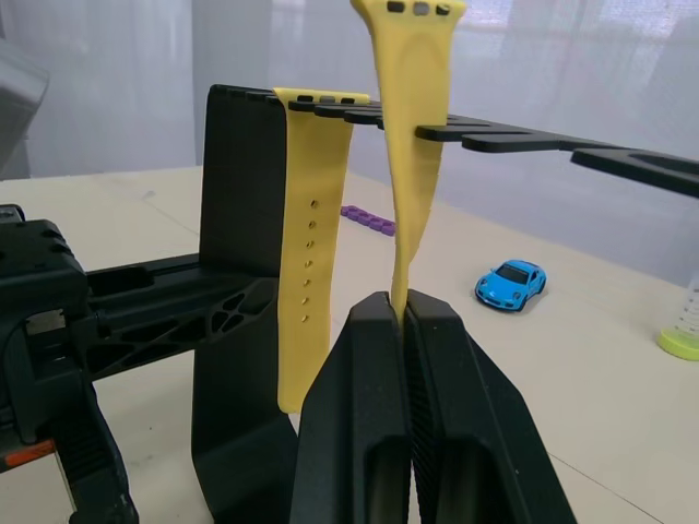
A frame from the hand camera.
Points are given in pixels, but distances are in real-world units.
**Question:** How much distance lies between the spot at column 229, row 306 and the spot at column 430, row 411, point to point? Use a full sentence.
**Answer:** A straight line from the spot at column 229, row 306 to the spot at column 430, row 411 would be 100 millimetres long.

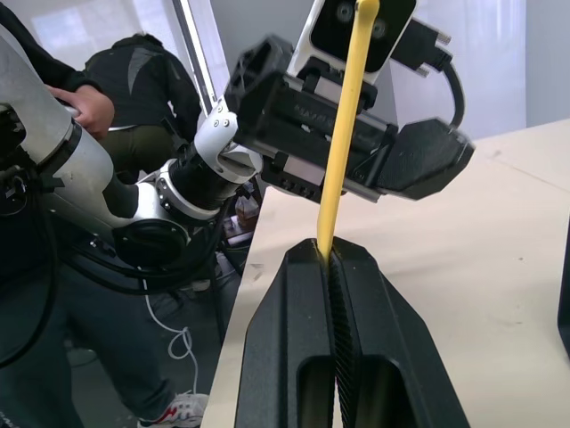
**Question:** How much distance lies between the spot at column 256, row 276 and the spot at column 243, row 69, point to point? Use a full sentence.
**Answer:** A straight line from the spot at column 256, row 276 to the spot at column 243, row 69 would be 288 millimetres long.

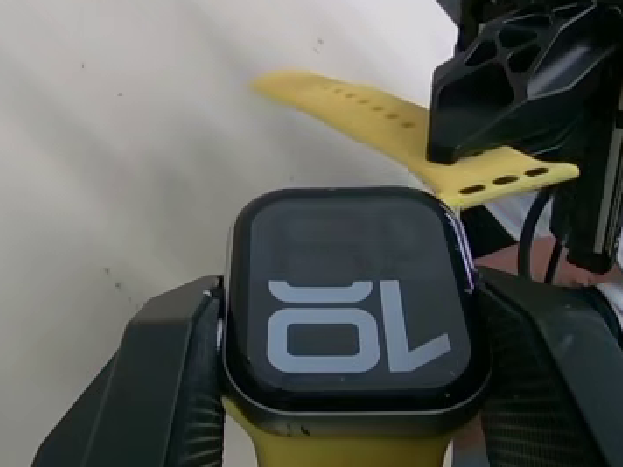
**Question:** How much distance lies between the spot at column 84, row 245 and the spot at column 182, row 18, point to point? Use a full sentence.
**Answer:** A straight line from the spot at column 84, row 245 to the spot at column 182, row 18 would be 127 millimetres long.

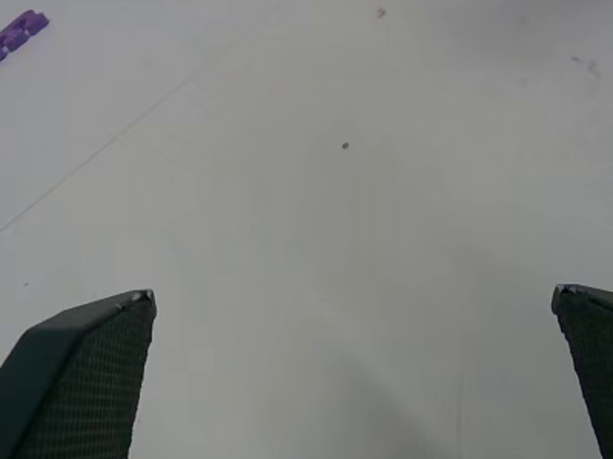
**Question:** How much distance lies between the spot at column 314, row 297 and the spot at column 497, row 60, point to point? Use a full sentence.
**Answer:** A straight line from the spot at column 314, row 297 to the spot at column 497, row 60 would be 115 millimetres long.

